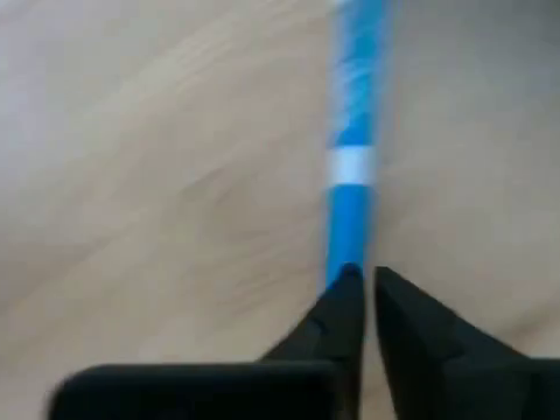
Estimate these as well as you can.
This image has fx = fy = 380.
Question: How far are the gripper fingertips from the blue marker at (x=349, y=198)? Roughly is fine. Tell me briefly.
Answer: Estimated at 3 centimetres.

